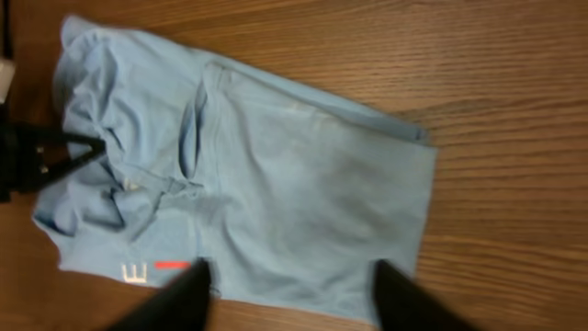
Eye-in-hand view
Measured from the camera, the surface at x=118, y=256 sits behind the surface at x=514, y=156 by 12.3 centimetres.
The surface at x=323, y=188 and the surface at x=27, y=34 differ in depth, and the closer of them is the surface at x=323, y=188.
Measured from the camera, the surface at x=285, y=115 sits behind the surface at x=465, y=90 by 4.4 centimetres.
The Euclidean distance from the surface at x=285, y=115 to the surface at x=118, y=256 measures 27.6 centimetres.
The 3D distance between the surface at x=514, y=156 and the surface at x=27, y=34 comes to 55.6 centimetres.
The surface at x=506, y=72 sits 24.0 centimetres from the camera.
